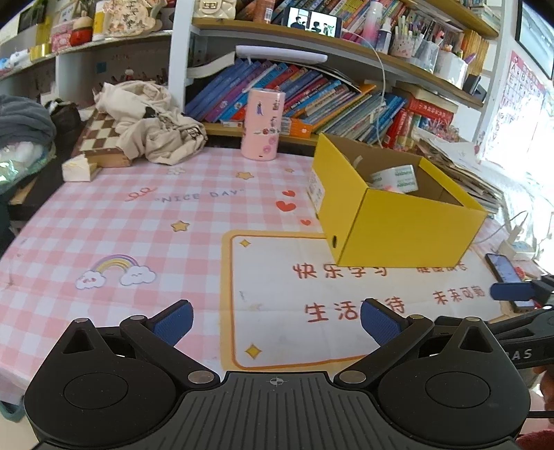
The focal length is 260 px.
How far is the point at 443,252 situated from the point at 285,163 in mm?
400

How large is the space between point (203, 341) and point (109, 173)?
16.74 inches

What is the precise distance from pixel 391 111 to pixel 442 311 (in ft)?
2.123

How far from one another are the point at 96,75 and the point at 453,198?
115.2cm

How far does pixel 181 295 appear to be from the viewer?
0.264m

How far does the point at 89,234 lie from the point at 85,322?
30.8 cm

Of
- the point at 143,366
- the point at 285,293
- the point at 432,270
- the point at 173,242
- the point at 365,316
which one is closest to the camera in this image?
the point at 143,366

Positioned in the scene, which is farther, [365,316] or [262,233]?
[262,233]

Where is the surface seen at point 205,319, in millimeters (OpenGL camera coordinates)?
(-73, -81, -247)

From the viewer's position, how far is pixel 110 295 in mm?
240

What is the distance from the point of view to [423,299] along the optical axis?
31.5 cm

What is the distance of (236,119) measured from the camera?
0.660 meters

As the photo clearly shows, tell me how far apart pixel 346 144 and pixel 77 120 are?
616 millimetres

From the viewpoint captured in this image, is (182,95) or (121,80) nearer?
(182,95)

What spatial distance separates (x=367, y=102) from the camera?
0.666 m

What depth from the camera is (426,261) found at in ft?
1.179

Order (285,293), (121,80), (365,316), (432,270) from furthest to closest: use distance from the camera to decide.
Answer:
(121,80), (432,270), (285,293), (365,316)

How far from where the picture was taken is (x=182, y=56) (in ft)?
1.515

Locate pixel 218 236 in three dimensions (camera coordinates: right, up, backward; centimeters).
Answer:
(-8.2, 0.4, -35.1)

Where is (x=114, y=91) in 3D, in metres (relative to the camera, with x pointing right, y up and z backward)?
(-0.350, 0.315, -0.404)

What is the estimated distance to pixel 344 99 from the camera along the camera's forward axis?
2.157 ft

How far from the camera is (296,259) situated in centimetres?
34.0

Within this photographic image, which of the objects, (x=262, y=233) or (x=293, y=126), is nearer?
(x=262, y=233)
